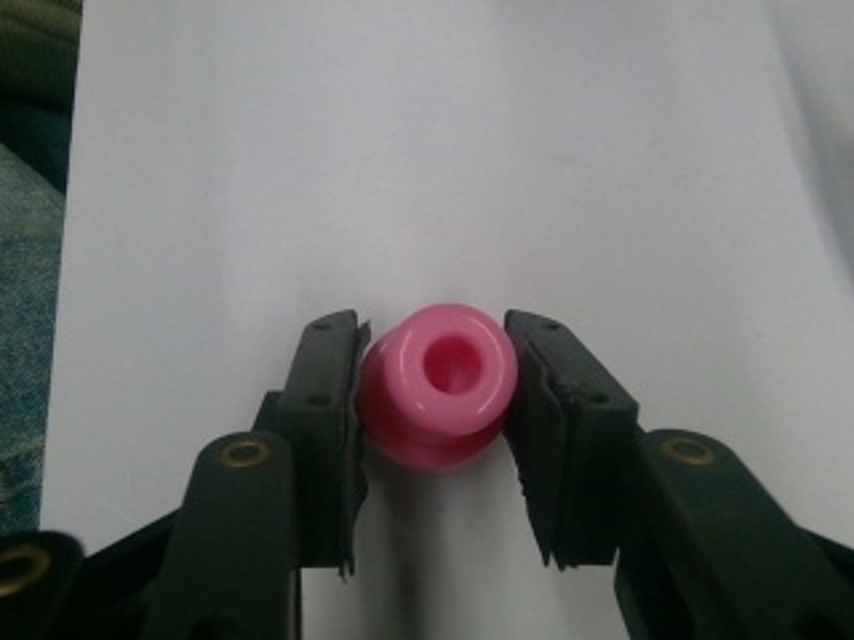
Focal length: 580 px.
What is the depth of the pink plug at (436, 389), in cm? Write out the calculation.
Physical size ≈ 2.4 cm
Edges: (380, 446), (497, 329)
Apparent size = √((497 − 380)² + (446 − 329)²) = 165 px
Distance from the camera = focal length × physical size / apparent size = 580 × 2.4 / 165 = 8.4 cm
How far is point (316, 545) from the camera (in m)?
0.07
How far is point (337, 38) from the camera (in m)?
0.14
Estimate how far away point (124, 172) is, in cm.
12.9
